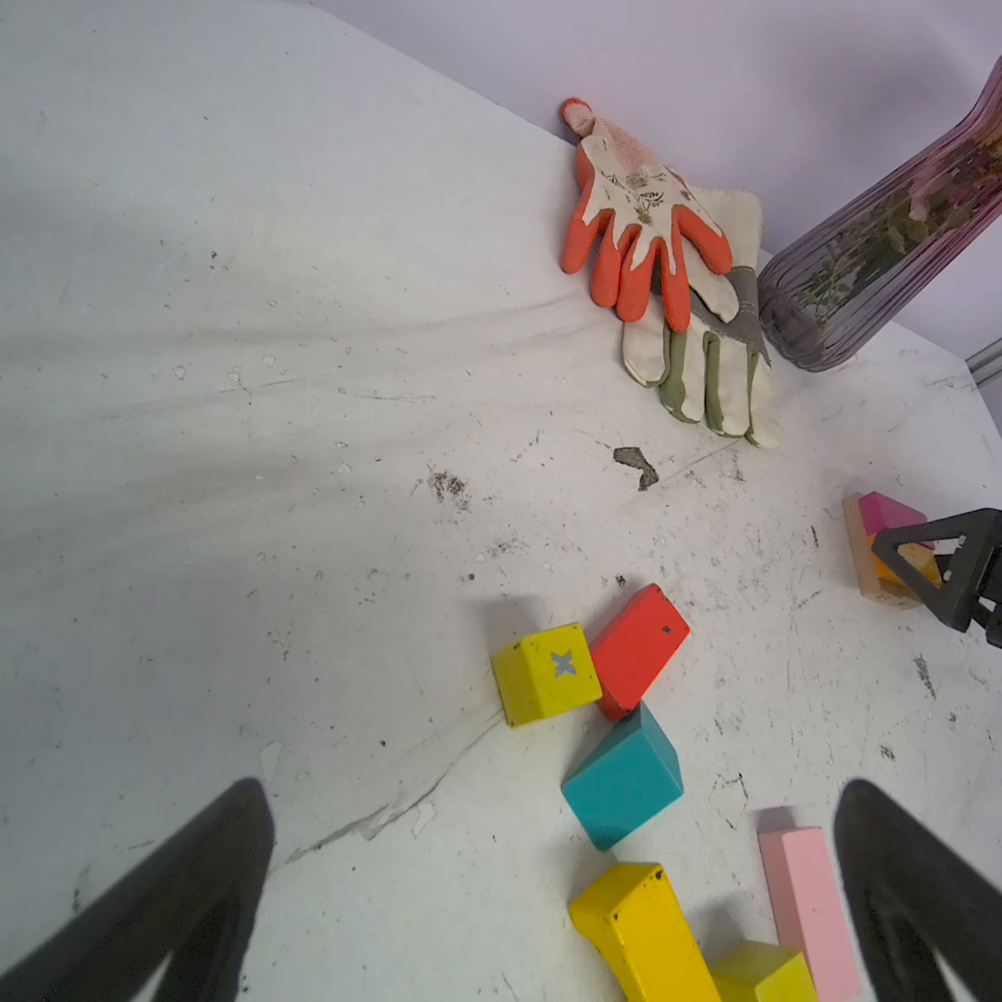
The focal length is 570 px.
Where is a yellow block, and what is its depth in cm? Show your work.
Location: (626, 913)
Edge pixels: (605, 960), (686, 923)
Size in the image = √((686 − 605)² + (960 − 923)²) = 89 px
True size ≈ 3.1 cm
Depth = focal length × true size / size in the image = 570 × 3.1 / 89 = 19.9 cm
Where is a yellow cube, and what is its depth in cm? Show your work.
Location: (549, 680)
Edge pixels: (498, 689), (591, 659)
Size in the image = √((591 − 498)² + (689 − 659)²) = 98 px
True size ≈ 3.9 cm
Depth = focal length × true size / size in the image = 570 × 3.9 / 98 = 22.7 cm
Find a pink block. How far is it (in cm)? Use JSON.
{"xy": [804, 892], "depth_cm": 25.3}
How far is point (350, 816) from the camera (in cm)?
19.1
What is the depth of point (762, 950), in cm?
23.0
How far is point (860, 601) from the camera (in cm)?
39.3
